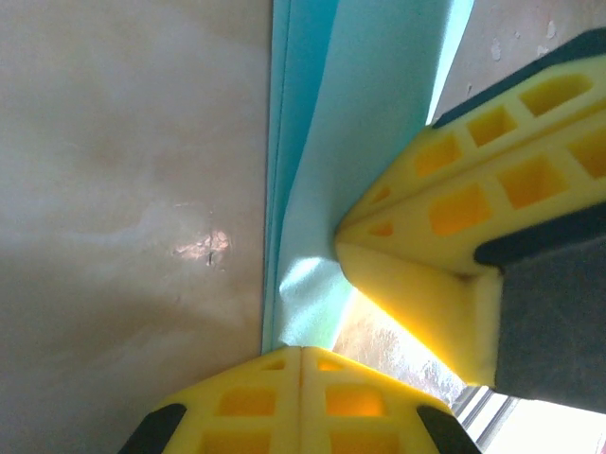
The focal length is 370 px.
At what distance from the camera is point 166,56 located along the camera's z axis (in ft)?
0.196

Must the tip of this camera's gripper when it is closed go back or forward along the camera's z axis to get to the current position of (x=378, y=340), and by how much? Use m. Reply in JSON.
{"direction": "forward", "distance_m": 0.024}

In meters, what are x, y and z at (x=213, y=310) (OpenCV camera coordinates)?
(-0.017, 0.016, 0.076)

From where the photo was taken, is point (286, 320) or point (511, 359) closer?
point (511, 359)

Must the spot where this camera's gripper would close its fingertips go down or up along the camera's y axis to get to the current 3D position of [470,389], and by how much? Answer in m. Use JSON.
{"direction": "down", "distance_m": 0.043}

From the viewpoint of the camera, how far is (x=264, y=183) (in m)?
0.077

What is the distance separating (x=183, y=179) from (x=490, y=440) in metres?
0.243

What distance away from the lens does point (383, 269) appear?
0.073 metres

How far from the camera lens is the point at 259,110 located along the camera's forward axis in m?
0.073

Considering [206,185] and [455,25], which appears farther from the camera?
[455,25]

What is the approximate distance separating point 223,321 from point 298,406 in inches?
0.94

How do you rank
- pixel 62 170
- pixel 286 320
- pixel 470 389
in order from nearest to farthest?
pixel 62 170, pixel 286 320, pixel 470 389

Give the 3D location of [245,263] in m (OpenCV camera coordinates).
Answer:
(-0.011, 0.007, 0.079)

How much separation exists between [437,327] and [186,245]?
0.163 ft

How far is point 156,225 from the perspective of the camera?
65 millimetres

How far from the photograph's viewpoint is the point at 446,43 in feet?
0.326

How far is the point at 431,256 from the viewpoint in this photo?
62mm

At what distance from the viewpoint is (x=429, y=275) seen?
6.2 centimetres

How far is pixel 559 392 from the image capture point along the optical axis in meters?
0.066

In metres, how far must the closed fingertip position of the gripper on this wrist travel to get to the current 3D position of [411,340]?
0.055

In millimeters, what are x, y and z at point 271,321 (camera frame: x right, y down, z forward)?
(-6, 21, 86)

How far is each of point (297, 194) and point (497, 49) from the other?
0.097 metres

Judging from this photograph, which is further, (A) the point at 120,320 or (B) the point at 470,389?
(B) the point at 470,389

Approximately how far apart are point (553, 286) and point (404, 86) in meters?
0.057

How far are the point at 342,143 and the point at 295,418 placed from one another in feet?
0.185

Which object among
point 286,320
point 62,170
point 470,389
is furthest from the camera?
point 470,389

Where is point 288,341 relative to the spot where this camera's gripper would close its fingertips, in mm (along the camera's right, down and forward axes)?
(-3, -7, -4)
